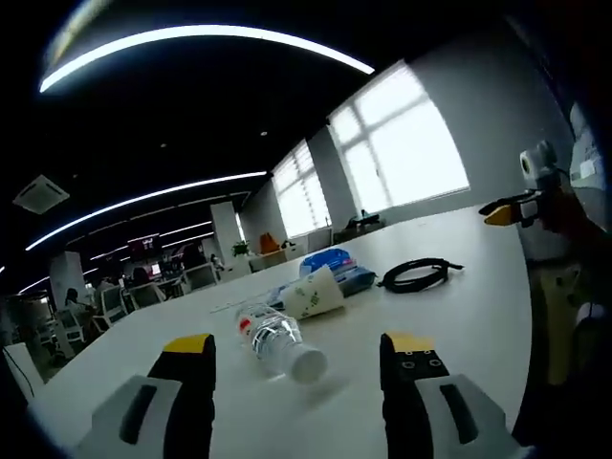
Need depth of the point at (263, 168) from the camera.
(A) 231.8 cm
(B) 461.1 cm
B
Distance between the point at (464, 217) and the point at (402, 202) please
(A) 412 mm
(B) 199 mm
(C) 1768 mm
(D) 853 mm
C
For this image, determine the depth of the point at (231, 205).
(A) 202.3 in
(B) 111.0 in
A
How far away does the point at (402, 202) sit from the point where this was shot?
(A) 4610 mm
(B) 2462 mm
B
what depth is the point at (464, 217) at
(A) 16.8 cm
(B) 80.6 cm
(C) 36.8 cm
B
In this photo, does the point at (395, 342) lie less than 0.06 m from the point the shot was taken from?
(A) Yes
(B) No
B
